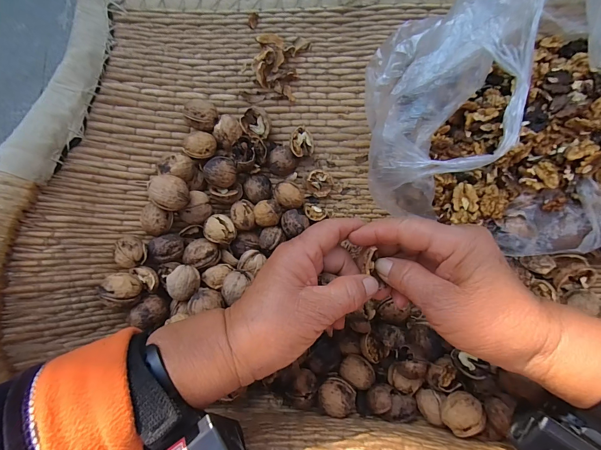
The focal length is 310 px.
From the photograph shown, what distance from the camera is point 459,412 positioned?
0.255 m

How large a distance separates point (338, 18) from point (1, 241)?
1.276 feet

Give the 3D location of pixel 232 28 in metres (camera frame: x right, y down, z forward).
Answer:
(-0.077, -0.224, 0.354)

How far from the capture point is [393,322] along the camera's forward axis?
1.028 feet

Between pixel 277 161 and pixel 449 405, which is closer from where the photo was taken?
pixel 449 405

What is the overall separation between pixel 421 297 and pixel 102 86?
360 millimetres

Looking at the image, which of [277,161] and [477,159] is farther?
[277,161]

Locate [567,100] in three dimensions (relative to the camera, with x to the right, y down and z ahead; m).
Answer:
(0.238, -0.111, 0.277)

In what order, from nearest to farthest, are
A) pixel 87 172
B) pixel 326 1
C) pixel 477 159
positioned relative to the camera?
1. pixel 477 159
2. pixel 87 172
3. pixel 326 1

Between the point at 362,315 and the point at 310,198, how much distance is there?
5.42 inches

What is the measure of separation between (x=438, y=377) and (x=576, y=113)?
10.35 inches

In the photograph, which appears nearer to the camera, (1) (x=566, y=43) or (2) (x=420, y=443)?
(2) (x=420, y=443)

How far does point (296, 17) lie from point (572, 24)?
0.918 ft

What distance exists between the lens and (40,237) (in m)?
0.270

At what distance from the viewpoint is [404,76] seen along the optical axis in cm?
23.9

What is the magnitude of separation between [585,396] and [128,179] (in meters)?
0.388

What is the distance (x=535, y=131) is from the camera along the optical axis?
28.2 cm

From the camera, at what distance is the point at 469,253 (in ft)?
0.611

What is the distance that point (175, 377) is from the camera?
0.175m

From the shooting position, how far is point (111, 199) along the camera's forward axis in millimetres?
308

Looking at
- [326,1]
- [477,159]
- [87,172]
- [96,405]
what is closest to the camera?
[96,405]

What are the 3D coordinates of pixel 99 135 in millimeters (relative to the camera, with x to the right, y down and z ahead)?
(-201, -89, 311)

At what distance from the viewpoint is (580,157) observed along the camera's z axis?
0.268 m
